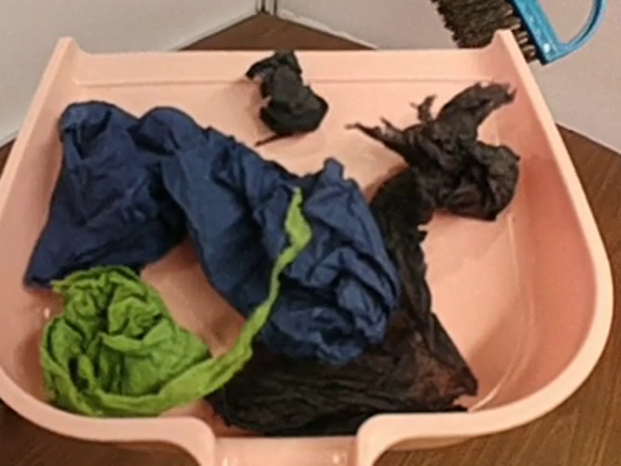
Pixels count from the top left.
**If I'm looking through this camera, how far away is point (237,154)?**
13.2 centimeters

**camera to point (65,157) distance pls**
13.8 centimeters

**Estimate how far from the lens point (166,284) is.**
13.5 centimeters

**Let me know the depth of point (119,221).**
12.9 centimeters

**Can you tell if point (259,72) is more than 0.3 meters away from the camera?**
nope

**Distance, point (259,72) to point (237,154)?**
4.3 centimeters

